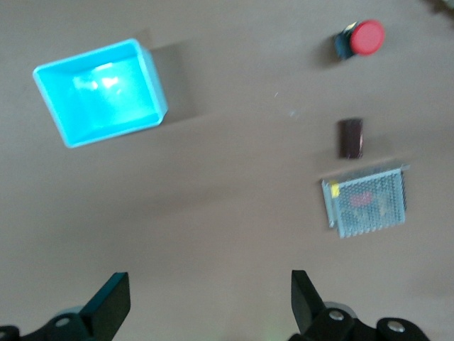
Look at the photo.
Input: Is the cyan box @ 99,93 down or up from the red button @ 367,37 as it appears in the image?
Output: down
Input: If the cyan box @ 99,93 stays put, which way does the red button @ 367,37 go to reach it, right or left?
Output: left
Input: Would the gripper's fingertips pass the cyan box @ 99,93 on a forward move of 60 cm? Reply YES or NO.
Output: YES
